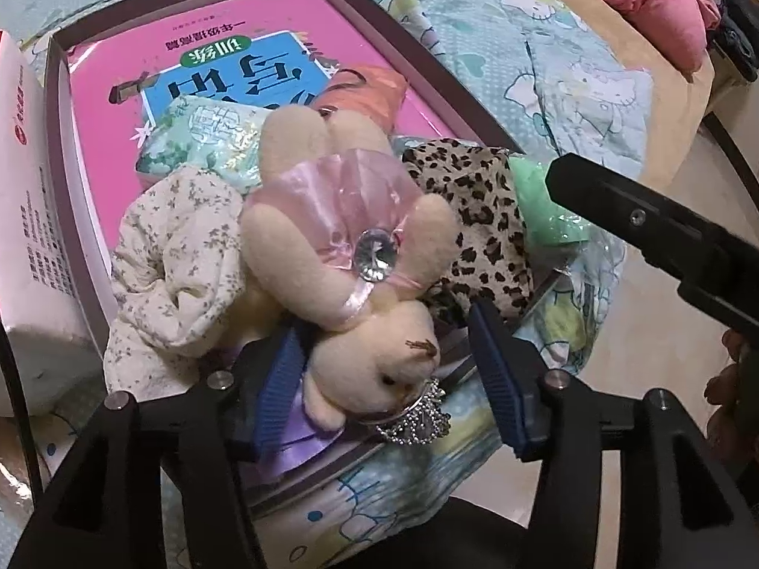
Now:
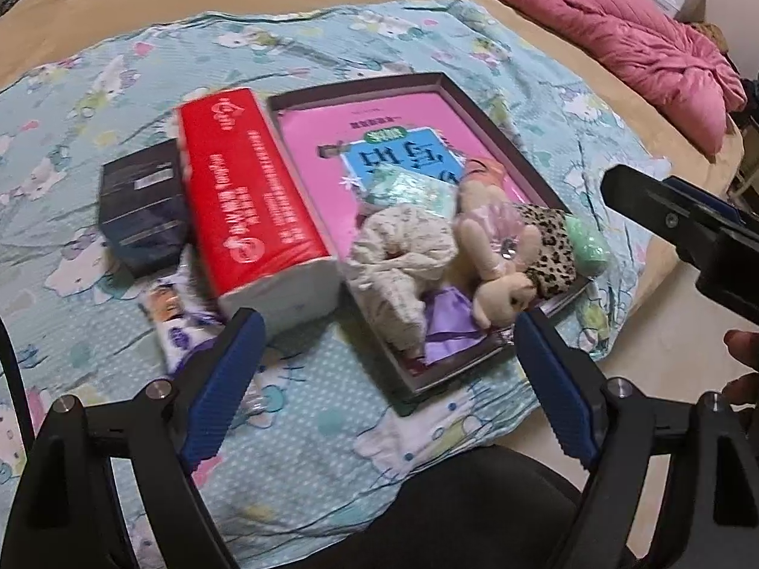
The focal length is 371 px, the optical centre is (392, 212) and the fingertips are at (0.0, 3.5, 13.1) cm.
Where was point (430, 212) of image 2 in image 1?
[225, 180]
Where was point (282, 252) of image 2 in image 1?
out of view
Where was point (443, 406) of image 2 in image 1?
[299, 516]
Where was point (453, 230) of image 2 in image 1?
[238, 231]
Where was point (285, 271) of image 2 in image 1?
out of view
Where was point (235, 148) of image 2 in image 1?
out of view
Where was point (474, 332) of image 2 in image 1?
[310, 437]
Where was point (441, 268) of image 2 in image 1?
[176, 340]
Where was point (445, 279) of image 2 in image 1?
[242, 333]
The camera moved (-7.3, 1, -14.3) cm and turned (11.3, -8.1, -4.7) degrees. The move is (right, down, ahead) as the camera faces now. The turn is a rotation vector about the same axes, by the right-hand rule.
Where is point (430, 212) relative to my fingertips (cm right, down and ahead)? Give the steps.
Same point in image 1: (225, 180)
Lens distortion: small
Corrected for the turn = (225, 180) rotated by (-11.3, 8.1, 4.7) degrees = (285, 242)
Shift in x = 285 - 430 = -145 px
Pixels from centre = 285 - 392 = -107 px
Depth = (focal length * move right - pixels from centre * move ahead) / shift = (371 * (-7.3) - (-107) * (-14.3)) / (-145) = (-2708.3 - 1530.1) / (-145) = -4238.4 / (-145) = 29.2 cm
Right of the camera = (x - centre x) * depth / focal length = (430 - 392) * 29.2 / 371 = 3.0 cm
Down from the camera = (y - centre y) * depth / focal length = (212 - 212) * 29.2 / 371 = 0.0 cm
From the fingertips = (right, down, depth) - fingertips = (3.0, 0.0, 29.2) - (0.0, 3.5, 13.1) = (3.0, -3.5, 16.1) cm
Between the fingers? no
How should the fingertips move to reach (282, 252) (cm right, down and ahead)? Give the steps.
Same point in image 1: out of view, so can't triangulate
Estimated depth ~ 19.8 cm
Right of the camera ~ -6.1 cm
Down from the camera ~ 2.2 cm
From the fingertips = (right, down, depth) - fingertips = (-6.1, 2.2, 19.8) - (0.0, 3.5, 13.1) = (-6.1, -1.3, 6.7) cm
Between the fingers? no
